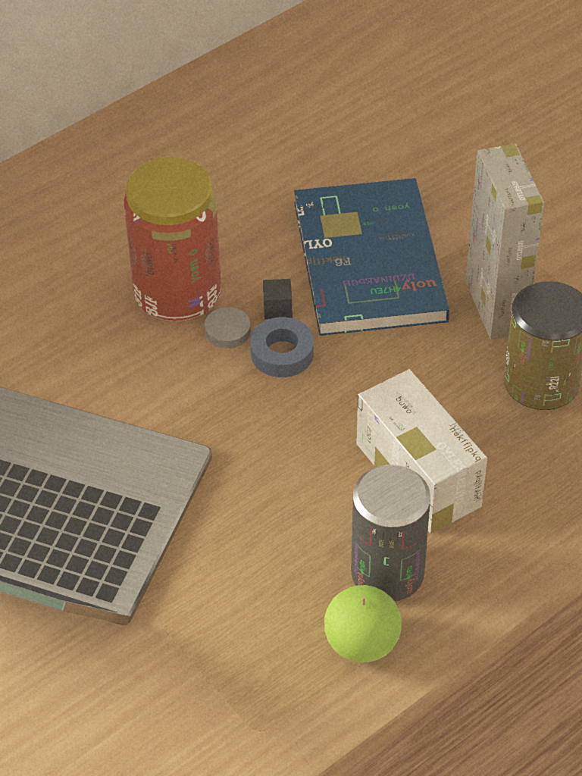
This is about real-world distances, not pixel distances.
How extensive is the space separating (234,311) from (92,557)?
12.69 inches

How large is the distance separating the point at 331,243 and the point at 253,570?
1.313 feet

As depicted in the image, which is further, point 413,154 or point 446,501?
point 413,154

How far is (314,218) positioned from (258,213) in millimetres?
69

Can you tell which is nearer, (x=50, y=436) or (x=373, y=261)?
(x=50, y=436)

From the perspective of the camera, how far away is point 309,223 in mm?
1943

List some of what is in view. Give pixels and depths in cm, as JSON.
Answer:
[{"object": "box", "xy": [502, 235], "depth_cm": 174.7}, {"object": "can", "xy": [390, 530], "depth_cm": 157.4}]

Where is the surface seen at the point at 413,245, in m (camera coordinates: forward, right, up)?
(1.921, 0.126, 0.147)

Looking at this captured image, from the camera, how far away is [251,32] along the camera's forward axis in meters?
2.17

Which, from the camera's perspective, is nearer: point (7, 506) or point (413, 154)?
point (7, 506)

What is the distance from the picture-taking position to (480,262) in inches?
72.52

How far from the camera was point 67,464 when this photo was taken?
1.75 metres

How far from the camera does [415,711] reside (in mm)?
1605

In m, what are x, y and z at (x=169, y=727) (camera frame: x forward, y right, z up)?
(1.584, -0.103, -0.288)

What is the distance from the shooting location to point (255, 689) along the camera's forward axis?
1.61 meters

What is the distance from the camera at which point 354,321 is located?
186.1 cm

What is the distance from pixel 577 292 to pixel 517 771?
2.736 ft

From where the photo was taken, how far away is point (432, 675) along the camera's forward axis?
63.55 inches
